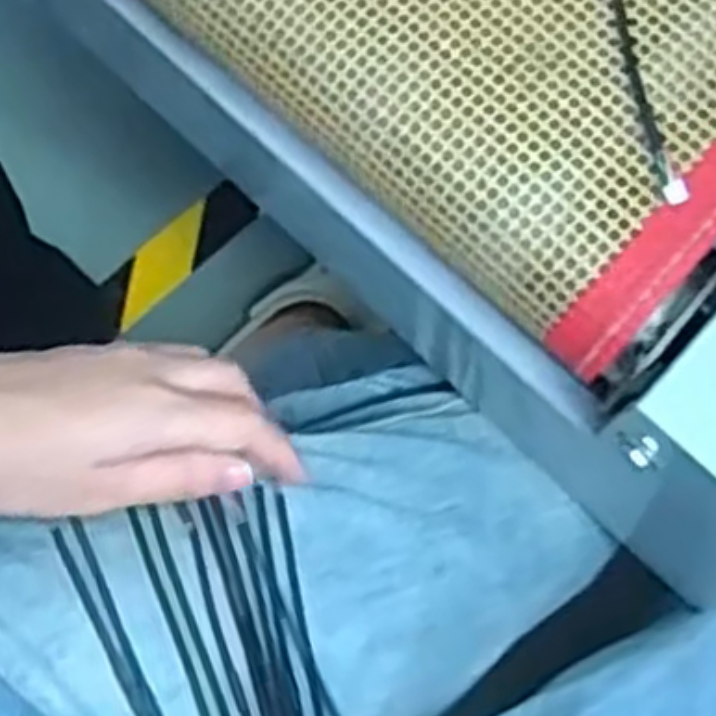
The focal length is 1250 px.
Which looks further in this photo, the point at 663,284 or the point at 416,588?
the point at 416,588

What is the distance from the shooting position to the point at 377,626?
0.509 metres

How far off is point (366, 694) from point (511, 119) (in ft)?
0.771

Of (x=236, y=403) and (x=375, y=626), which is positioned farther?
(x=375, y=626)

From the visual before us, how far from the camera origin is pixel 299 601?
0.500 meters

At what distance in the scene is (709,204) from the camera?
0.414 meters

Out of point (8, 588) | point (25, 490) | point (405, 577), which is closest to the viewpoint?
point (25, 490)

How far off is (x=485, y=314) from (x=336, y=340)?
0.325m

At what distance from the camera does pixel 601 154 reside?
0.423 metres

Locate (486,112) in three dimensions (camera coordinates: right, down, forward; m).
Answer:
(0.045, -0.085, 0.430)

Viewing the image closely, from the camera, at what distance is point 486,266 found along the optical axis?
432 millimetres

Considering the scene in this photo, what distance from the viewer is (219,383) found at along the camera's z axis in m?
0.446

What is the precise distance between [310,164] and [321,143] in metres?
0.018

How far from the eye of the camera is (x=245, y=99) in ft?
1.529

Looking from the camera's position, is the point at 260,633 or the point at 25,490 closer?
the point at 25,490

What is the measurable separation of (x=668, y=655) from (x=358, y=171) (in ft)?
0.788

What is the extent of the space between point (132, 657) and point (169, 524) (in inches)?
1.99

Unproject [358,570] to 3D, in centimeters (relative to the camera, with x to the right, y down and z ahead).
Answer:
(0.0, 8.4, 51.1)

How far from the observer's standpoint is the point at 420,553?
52.3cm

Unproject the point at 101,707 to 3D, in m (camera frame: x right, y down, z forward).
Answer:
(-0.090, 0.122, 0.455)

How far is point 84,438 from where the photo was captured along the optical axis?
410 mm

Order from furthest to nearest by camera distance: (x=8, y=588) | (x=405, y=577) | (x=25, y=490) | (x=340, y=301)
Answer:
(x=340, y=301) > (x=405, y=577) > (x=8, y=588) > (x=25, y=490)

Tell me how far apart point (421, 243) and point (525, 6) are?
95 millimetres
